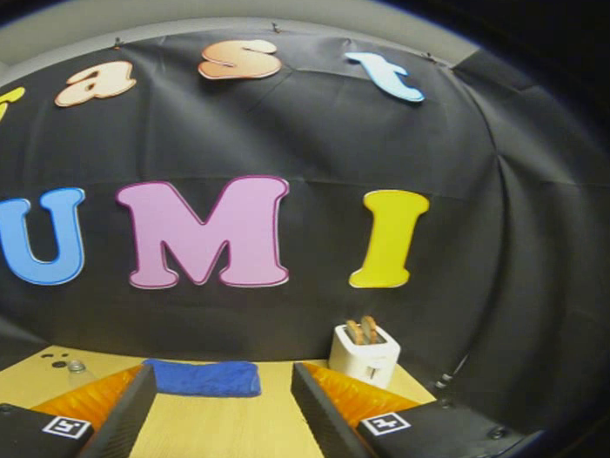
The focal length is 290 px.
camera-to-spot at pixel (9, 201) distance: 458mm
range to the spot at pixel (362, 186): 713mm
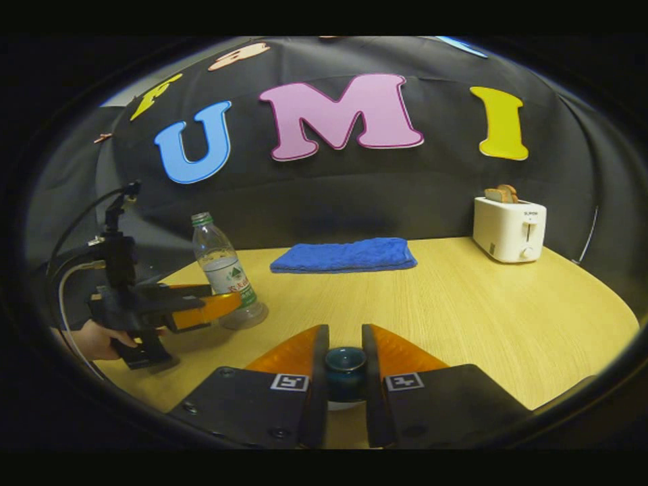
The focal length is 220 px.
camera-to-bottle @ (223, 266) distance: 307mm
range to the spot at pixel (347, 221): 624mm
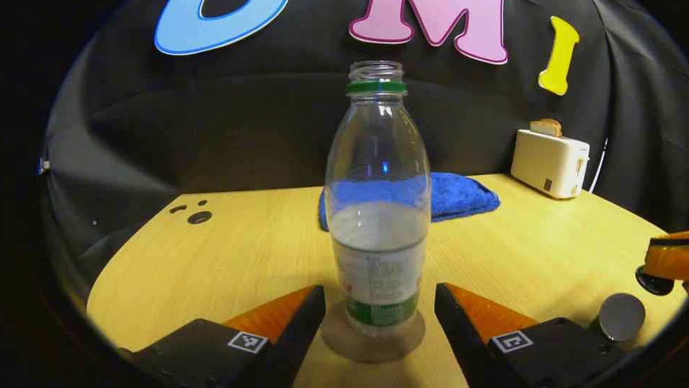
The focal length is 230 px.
camera-to-round coaster @ (372, 342) distance: 153mm
range to the white toaster @ (549, 161): 348mm
